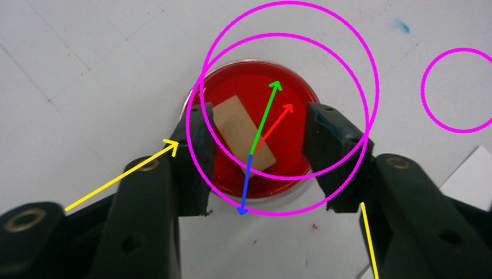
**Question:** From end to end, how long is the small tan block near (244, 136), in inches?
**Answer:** 1.3 inches

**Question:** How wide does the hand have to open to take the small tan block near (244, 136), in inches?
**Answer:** 0.6 inches

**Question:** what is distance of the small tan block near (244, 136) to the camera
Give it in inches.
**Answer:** 4.3 inches

